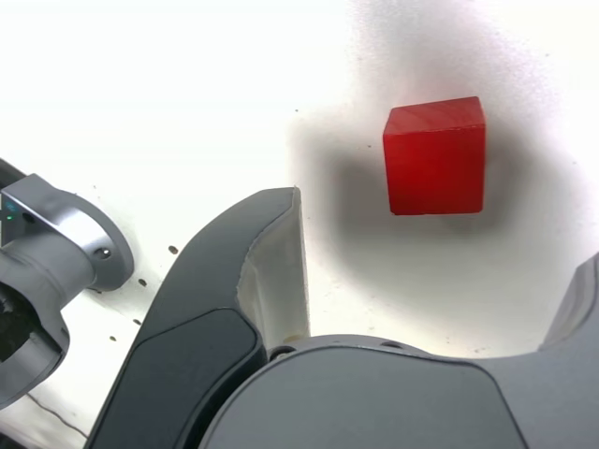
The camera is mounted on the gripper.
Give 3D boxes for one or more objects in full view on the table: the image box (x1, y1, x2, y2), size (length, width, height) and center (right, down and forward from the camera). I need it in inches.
1. red cube: [383, 97, 486, 215], [1.6, 1.5, 1.6], [2.5, -1.3, 6.7] in

